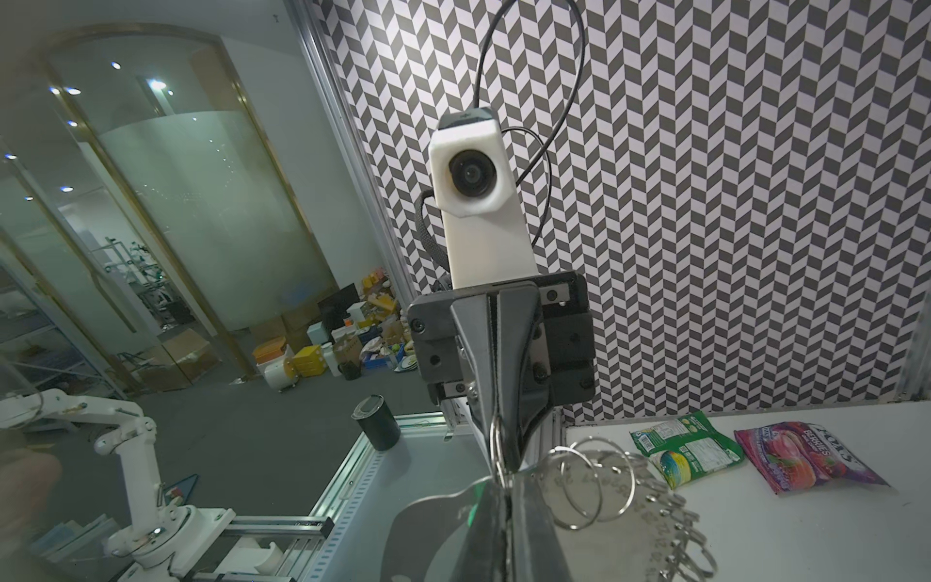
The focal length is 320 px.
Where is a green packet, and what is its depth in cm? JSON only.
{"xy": [686, 449], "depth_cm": 63.6}
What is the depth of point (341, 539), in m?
0.661
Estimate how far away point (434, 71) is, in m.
0.513
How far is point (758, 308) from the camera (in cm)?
60.7
